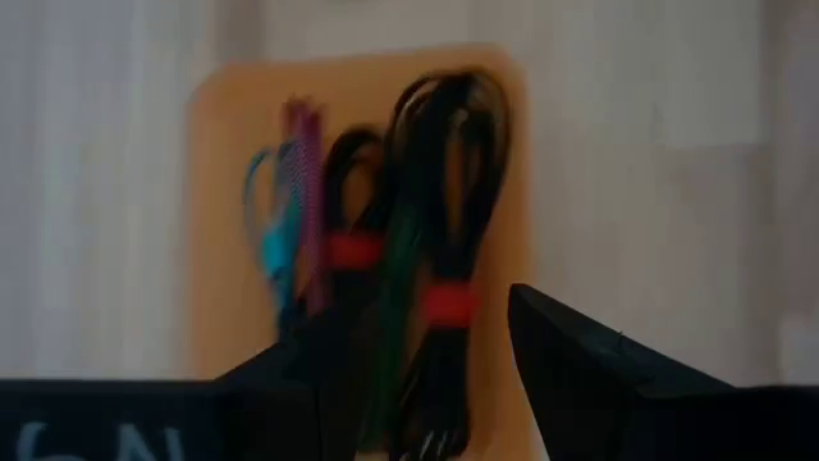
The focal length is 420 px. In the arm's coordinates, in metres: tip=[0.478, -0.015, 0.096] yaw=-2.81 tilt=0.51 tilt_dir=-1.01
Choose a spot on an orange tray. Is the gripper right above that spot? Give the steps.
Orange tray: at (219, 192)
Where the gripper would land: (457, 302)
Gap right in the picture ~ -0.126 m
Gap up in the picture ~ 0.058 m
Picture right, in the arm's axes = (cos(yaw), sin(yaw)) = (cos(-2.81), sin(-2.81)) = (-0.946, -0.326)
Picture up, in the arm's axes = (-sin(yaw), cos(yaw)) = (0.326, -0.946)
Move = gap right * picture right + gap up * picture up = -0.126 * (-0.946, -0.326) + 0.058 * (0.326, -0.946) = (0.138, -0.014) m
Target = tip + move = (0.478, -0.015) + (0.138, -0.014) = (0.616, -0.029) m
Length of the move = sqrt(0.138**2 + (-0.014)**2) = 0.139 m
Lined up (within 0.02 m)? 0.139 >= 0.02, so no
